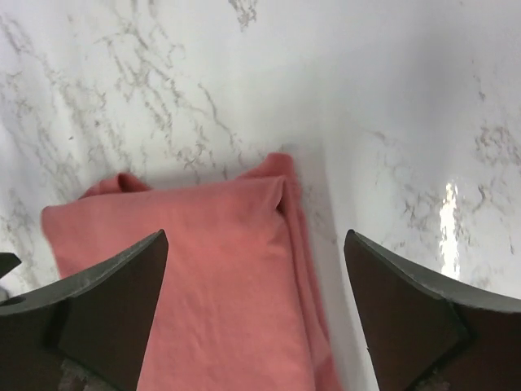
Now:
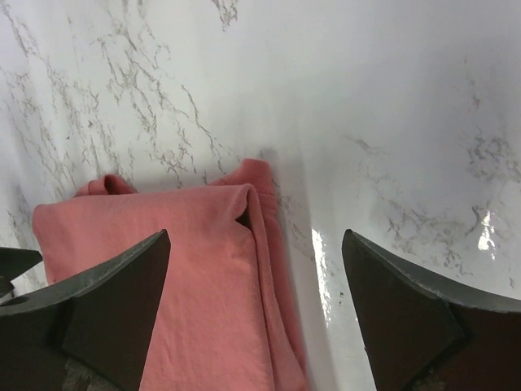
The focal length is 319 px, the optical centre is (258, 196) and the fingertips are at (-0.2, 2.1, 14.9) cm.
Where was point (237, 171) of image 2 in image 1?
[262, 165]
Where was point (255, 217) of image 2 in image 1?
[289, 207]
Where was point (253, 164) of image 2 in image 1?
[278, 157]
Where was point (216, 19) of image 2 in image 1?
[233, 20]
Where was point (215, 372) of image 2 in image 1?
[248, 352]
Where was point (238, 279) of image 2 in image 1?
[272, 264]
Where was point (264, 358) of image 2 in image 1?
[301, 333]
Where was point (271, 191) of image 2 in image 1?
[295, 182]
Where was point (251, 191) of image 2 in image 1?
[285, 182]
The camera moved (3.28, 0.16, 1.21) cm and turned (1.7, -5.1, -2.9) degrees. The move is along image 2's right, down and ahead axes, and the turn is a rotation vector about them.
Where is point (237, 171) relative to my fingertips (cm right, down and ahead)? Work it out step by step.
In image 1: (262, 165)
Lens distortion: small
With the camera's turn undone = (262, 165) rotated by (-1.7, 5.1, 2.9) degrees = (292, 175)
Parallax in x = 292 − 237 = 55 px
Pixels from centre = 292 − 258 = 34 px
Depth = (focal length × move right − pixels from centre × move ahead) ÷ parallax = (319 × 3.28 − 34 × 1.21) ÷ 55 = (1046.32 − 41.14) ÷ 55 = 1005.18 ÷ 55 = 18.3 cm
Right of the camera = (x − centre x) × depth ÷ focal length = (237 − 258) × 18.3 ÷ 319 = -1.2 cm
Down from the camera = (y − centre y) × depth ÷ focal length = (171 − 196) × 18.3 ÷ 319 = -1.4 cm
From the fingertips = (right, down, depth) − fingertips = (-1.2, -1.4, 18.3) − (-0.2, 2.1, 14.9) = (-1.0, -3.5, 3.4) cm
Between the fingers? no
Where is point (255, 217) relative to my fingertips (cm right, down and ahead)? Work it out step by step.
In image 1: (289, 207)
Lens distortion: small
With the camera's turn undone = (289, 207) rotated by (-1.7, 5.1, 2.9) degrees = (317, 219)
Parallax in x = 317 − 255 = 62 px
Pixels from centre = 317 − 258 = 59 px
Depth = (focal length × move right − pixels from centre × move ahead) ÷ parallax = (319 × 3.28 − 59 × 1.21) ÷ 62 = (1046.32 − 71.39) ÷ 62 = 974.93 ÷ 62 = 15.7 cm
Right of the camera = (x − centre x) × depth ÷ focal length = (255 − 258) × 15.7 ÷ 319 = -0.1 cm
Down from the camera = (y − centre y) × depth ÷ focal length = (217 − 196) × 15.7 ÷ 319 = 1.0 cm
From the fingertips = (right, down, depth) − fingertips = (-0.1, 1.0, 15.7) − (-0.2, 2.1, 14.9) = (0.1, -1.1, 0.8) cm
Between the fingers? maybe
